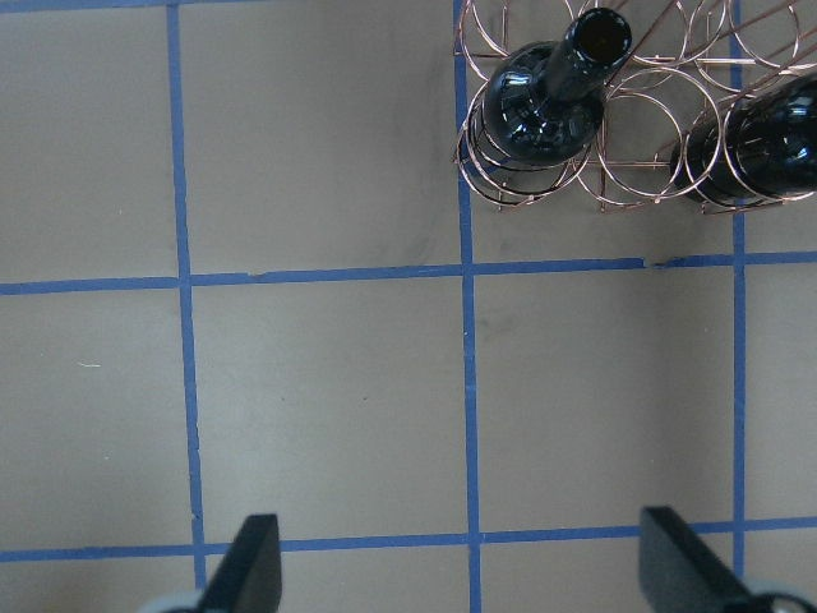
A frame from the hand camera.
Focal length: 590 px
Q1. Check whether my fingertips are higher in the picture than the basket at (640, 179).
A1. No.

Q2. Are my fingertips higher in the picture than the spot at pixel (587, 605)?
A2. Yes.

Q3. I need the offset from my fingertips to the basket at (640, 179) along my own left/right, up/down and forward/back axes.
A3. Right 18.4 centimetres / up 13.5 centimetres / forward 36.0 centimetres.

